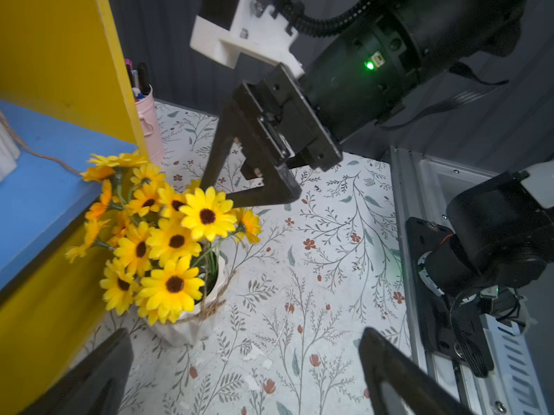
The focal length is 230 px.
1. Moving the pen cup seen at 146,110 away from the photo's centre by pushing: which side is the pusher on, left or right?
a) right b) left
a
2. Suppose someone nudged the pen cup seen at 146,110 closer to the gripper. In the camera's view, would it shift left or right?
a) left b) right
b
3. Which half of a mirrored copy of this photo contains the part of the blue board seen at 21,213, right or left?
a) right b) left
a
